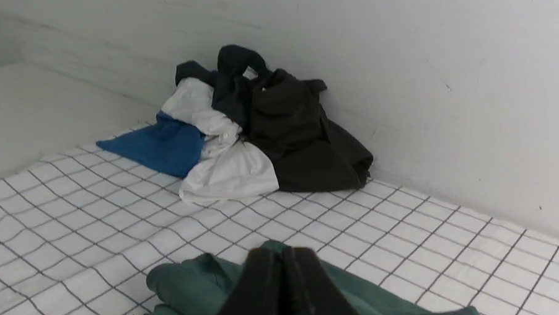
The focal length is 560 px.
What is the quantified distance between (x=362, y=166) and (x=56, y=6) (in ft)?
2.958

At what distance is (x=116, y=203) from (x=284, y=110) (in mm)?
303

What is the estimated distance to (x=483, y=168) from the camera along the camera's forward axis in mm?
839

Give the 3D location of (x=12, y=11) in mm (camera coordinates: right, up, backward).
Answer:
(-731, 400, -1518)

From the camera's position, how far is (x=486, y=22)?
757 millimetres

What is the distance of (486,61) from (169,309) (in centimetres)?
52.6

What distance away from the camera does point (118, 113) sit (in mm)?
1223

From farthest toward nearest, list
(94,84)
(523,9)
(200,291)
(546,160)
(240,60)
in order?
(94,84), (240,60), (546,160), (523,9), (200,291)

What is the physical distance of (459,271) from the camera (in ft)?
2.376

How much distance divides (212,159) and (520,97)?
1.543 feet

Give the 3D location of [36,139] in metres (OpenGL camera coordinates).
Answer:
(-0.473, 0.036, -1.086)

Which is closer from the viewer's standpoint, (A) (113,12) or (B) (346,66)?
(B) (346,66)

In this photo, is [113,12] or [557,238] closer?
[557,238]

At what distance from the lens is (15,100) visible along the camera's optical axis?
1.268 meters

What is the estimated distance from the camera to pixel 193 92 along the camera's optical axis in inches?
39.24

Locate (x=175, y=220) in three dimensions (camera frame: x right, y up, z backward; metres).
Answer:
(-0.152, -0.092, -0.823)

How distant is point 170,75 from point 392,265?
0.684 meters

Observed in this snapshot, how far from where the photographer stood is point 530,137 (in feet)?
2.554

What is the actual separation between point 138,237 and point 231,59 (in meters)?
0.389

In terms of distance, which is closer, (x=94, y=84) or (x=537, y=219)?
(x=537, y=219)

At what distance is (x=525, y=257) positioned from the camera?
2.465ft

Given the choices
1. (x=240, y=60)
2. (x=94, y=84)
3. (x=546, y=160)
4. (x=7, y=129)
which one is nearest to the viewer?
(x=546, y=160)

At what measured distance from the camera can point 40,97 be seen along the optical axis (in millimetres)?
1291
